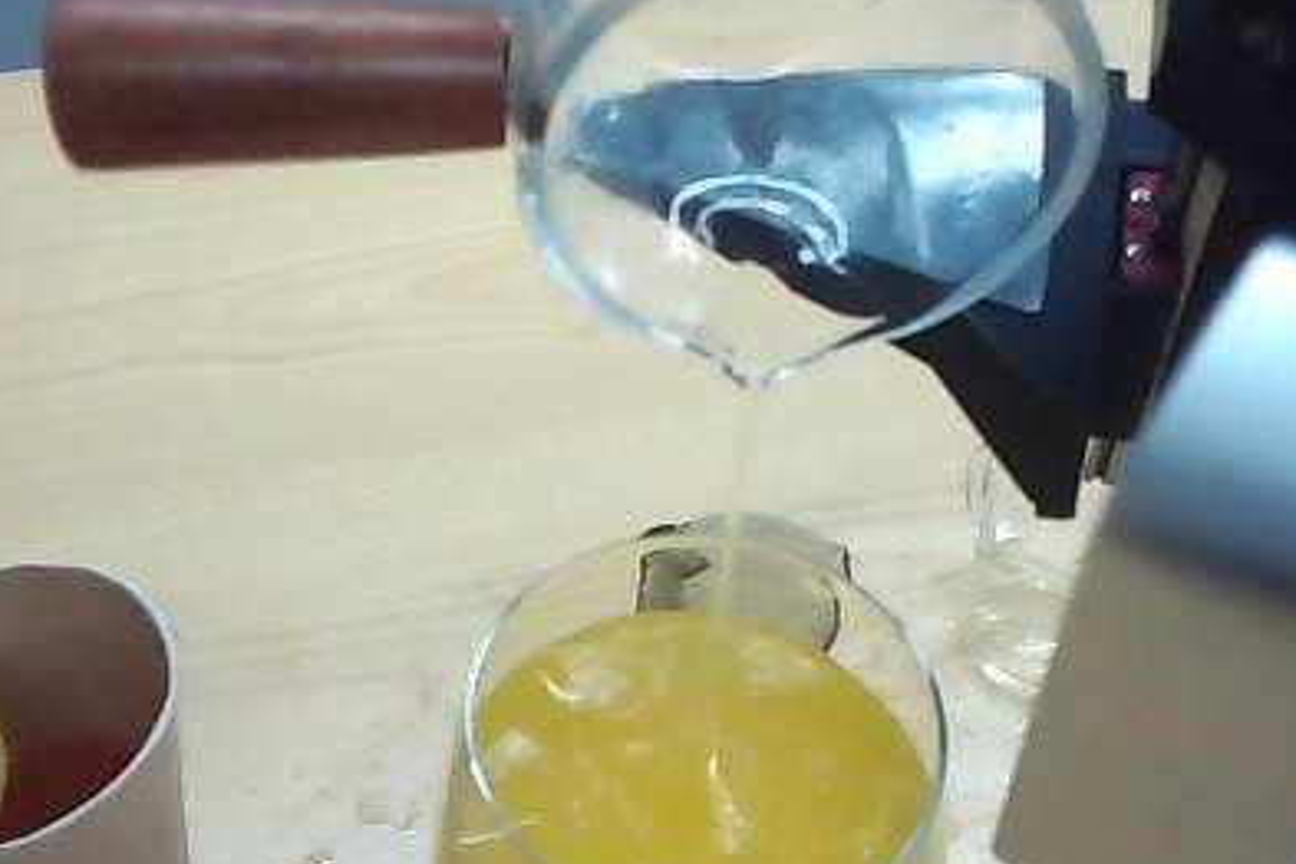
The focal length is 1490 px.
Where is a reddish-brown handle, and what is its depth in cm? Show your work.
Position in the image: (275, 67)
Endpoints: (44, 74), (502, 74)
Span in the image = 502 - 44 = 458 px
Physical span ≈ 4.5 cm
Distance = focal length · physical span / span in the image = 1490 · 4.5 / 458 = 14.6 cm
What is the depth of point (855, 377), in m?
0.553
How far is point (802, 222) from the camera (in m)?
0.165
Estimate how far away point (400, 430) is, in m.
0.517
